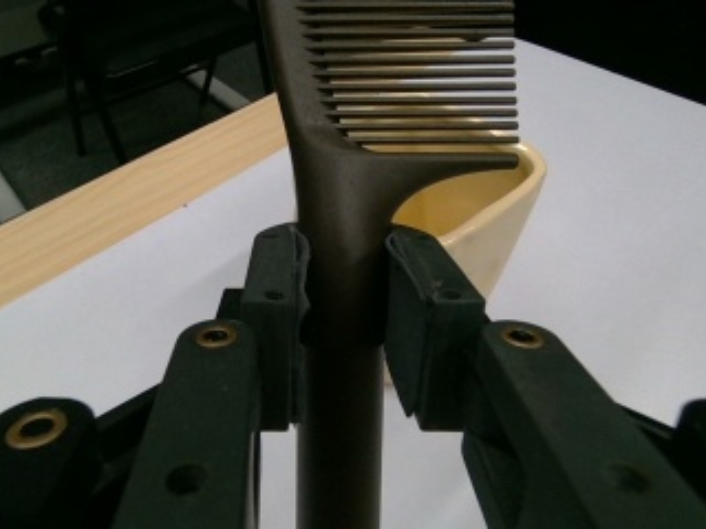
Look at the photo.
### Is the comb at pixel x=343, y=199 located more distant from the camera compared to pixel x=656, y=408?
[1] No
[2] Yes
1

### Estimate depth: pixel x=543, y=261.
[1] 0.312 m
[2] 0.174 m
1

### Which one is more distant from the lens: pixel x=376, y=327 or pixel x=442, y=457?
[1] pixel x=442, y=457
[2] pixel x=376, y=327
1

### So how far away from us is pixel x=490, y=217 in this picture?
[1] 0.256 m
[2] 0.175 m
2

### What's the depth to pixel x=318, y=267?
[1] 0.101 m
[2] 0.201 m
1

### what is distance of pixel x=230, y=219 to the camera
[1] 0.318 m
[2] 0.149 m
1

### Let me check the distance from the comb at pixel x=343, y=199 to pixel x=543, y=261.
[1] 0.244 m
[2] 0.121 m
1

